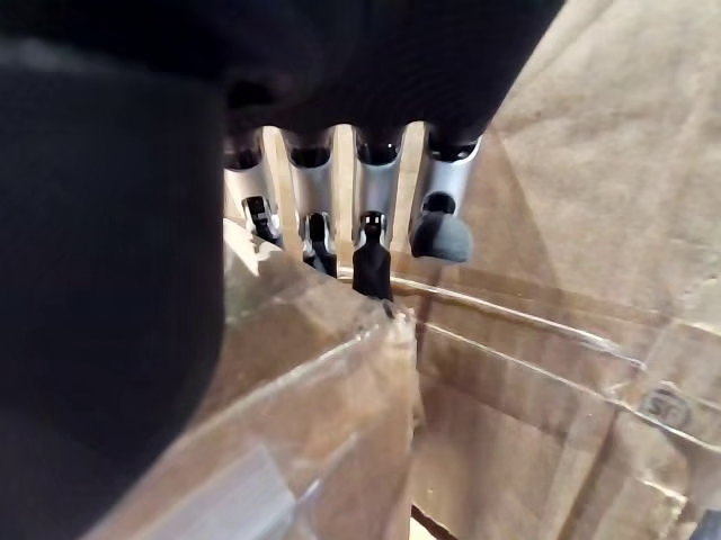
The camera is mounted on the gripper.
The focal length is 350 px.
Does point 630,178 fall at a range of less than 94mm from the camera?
No.

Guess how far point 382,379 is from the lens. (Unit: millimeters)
~102mm.

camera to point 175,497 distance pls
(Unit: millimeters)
~70mm.

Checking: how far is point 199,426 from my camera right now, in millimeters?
~70mm.

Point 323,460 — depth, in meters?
~0.093m.

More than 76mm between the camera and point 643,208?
Yes.

